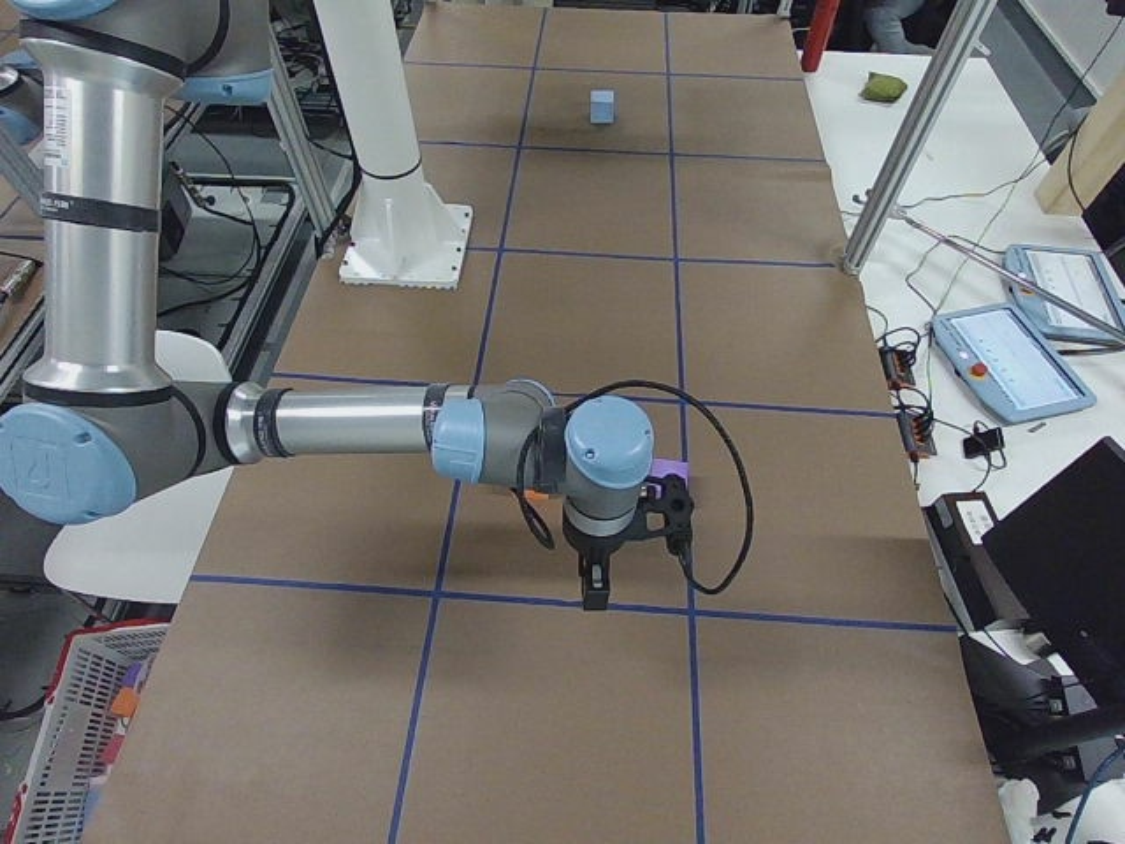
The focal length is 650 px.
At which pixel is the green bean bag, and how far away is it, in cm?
(881, 87), 201.8 cm
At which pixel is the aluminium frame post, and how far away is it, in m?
(960, 32), 1.017 m
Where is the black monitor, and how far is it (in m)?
(1045, 691), 0.987 m
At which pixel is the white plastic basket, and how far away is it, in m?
(78, 723), 1.566 m
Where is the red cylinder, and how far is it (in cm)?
(820, 29), 202.5 cm
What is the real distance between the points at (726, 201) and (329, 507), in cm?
114.8
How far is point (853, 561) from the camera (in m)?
1.052
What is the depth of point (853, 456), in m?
1.167
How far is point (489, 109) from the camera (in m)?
1.807
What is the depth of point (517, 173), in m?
1.643
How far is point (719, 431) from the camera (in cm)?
119.8
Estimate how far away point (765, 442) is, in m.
1.185
